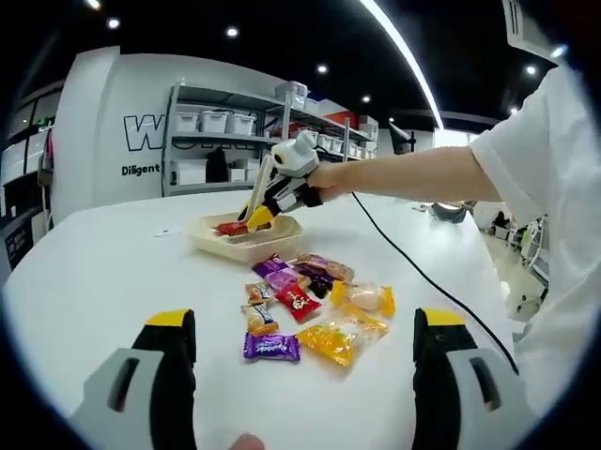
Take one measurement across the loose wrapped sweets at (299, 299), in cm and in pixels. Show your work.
Actual span ~ 2.4 cm
Endpoints: (288, 309), (306, 293)
Span in the image = sqrt((306 - 288)**2 + (309 - 293)**2) = 24 px
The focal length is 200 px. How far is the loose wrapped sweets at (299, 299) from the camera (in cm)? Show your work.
Distance from the camera = focal length * actual span / span in the image = 200 * 2.4 / 24 = 20.0 cm
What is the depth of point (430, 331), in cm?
7.3
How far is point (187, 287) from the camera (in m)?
0.198
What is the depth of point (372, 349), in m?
0.138
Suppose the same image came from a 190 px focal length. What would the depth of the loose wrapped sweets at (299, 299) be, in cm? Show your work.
Distance from the camera = focal length * actual span / span in the image = 190 * 2.4 / 24 = 19.0 cm
